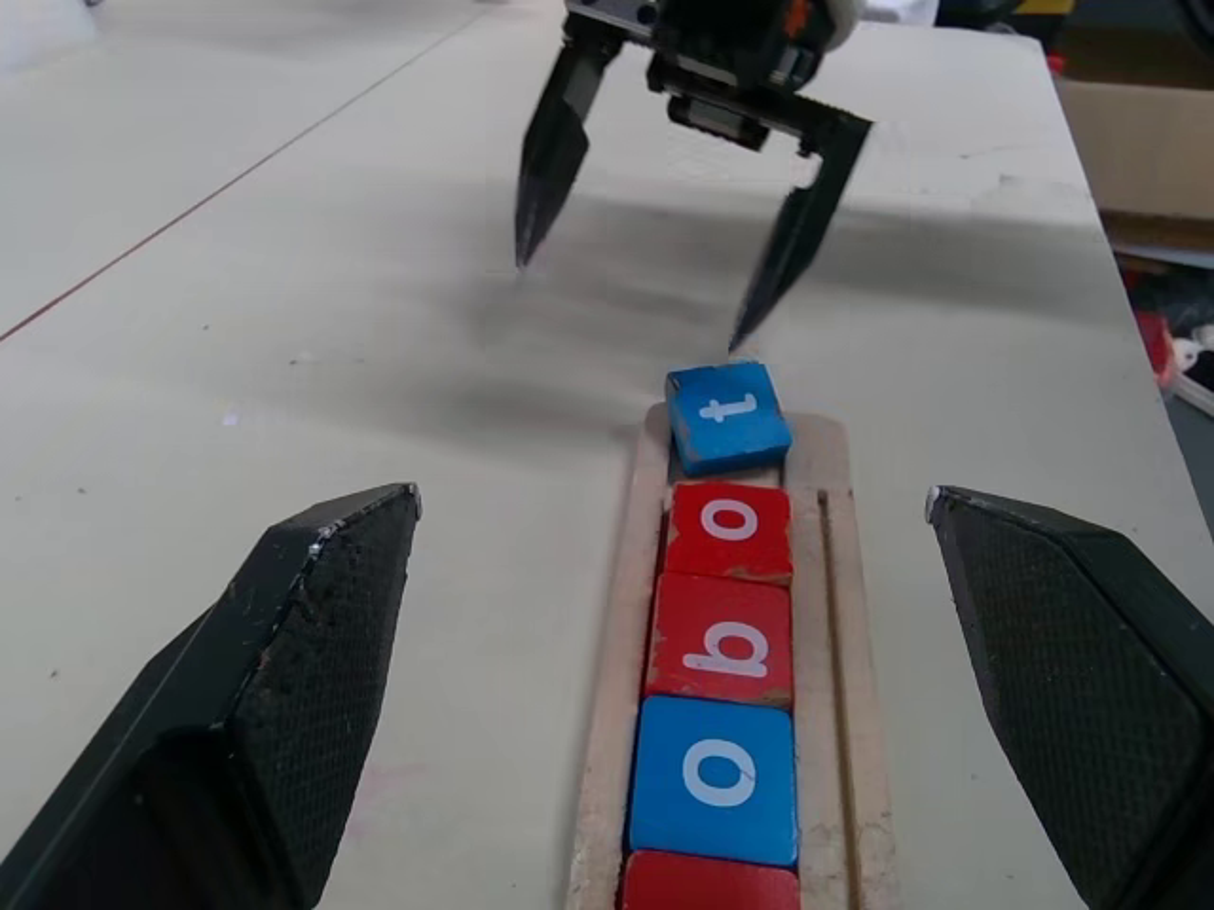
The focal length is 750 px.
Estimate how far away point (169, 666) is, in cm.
6.1
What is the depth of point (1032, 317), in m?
0.276
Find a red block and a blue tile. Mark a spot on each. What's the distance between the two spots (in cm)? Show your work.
Red block: pixel (723, 630), depth ≈ 16.6 cm
Blue tile: pixel (714, 787), depth ≈ 14.1 cm
Offset in the image plane ≈ 2.5 cm
Depth offset = 16.6 − 14.1 = 2.5 cm
Straight-line distance = √(offset in the image plane² + depth offset²) = √(2.5² + 2.5²) = 3.5 cm
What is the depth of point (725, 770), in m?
0.144
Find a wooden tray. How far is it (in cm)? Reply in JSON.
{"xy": [845, 867], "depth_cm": 13.6}
